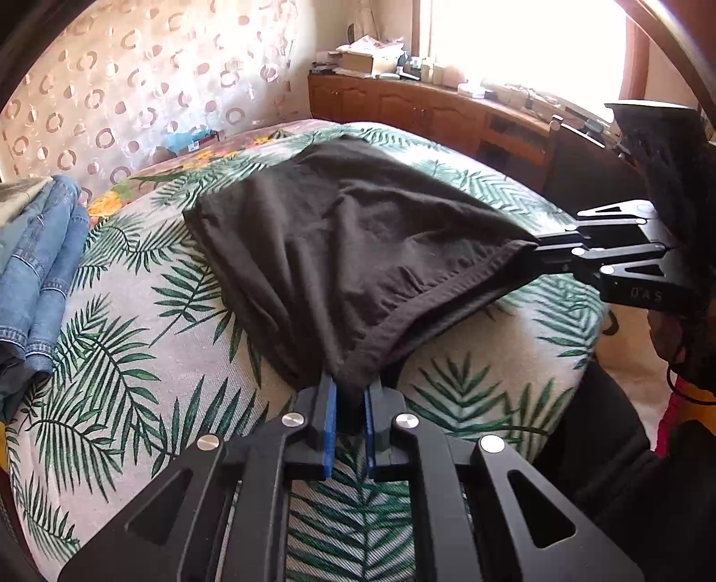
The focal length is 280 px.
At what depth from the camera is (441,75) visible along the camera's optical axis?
3.729ft

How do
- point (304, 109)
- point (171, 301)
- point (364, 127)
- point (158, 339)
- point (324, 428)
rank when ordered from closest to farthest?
point (324, 428) → point (158, 339) → point (171, 301) → point (364, 127) → point (304, 109)

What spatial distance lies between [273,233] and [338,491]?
0.155 m

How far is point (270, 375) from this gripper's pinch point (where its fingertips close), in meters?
0.042

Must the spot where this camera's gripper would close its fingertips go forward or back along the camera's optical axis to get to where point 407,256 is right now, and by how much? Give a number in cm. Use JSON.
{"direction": "forward", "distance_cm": 3.0}

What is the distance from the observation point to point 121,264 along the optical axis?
19.5 centimetres

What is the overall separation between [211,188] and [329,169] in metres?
0.143

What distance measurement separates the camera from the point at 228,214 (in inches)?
7.97

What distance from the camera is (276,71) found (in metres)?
1.367

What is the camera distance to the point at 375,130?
394 millimetres

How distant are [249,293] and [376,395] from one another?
3.98 inches

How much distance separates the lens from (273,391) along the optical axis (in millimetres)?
131

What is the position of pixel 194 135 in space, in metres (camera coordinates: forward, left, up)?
(1.320, 0.995, 1.057)

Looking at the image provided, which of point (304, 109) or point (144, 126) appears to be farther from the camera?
point (304, 109)

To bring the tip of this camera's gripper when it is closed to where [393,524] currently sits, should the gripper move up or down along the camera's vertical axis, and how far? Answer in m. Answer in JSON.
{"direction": "down", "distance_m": 0.061}

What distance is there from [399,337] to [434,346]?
0.127ft

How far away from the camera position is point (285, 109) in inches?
63.15

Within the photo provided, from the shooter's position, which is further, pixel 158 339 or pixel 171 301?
pixel 171 301

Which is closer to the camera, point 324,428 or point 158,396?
point 324,428

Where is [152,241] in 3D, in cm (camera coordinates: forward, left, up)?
(21.3, 19.2, 5.7)

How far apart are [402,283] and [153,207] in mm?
309

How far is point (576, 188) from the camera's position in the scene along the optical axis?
1.778 ft

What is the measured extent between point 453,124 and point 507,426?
1398 mm

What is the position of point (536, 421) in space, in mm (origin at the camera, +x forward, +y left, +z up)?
(115, -100, -65)

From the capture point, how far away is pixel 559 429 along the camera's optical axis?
0.109 m

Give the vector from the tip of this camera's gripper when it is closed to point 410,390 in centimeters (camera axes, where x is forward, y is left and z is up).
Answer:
(0.2, -3.0, -1.0)

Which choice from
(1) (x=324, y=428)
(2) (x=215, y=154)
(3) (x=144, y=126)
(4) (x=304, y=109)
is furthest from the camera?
(4) (x=304, y=109)
